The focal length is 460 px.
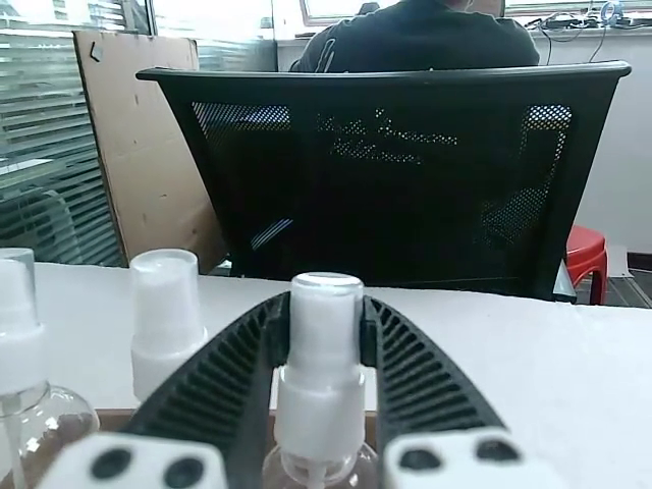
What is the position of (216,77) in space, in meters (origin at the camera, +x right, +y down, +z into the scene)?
(-0.115, -0.161, 0.445)

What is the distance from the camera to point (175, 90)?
0.482 meters

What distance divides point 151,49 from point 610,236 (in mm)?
1809

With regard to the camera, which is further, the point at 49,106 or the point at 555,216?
the point at 49,106

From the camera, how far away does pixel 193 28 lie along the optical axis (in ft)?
4.452

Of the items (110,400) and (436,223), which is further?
(436,223)

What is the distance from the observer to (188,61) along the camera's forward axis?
51.81 inches

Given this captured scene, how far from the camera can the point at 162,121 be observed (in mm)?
1221

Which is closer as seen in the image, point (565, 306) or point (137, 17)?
point (565, 306)

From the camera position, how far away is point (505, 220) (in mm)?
515

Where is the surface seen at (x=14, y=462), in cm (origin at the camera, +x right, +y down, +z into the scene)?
(-9.8, 6.7, 14.0)

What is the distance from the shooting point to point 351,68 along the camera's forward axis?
2.290 feet

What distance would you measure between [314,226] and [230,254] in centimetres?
15.2

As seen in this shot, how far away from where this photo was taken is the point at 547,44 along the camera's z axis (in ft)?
5.534

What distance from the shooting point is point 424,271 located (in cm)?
57.5

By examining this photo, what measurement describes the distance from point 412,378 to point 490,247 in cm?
47.3

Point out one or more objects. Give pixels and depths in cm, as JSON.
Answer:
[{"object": "bottle", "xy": [307, 462], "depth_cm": 13.4}]

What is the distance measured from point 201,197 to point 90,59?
0.554 metres
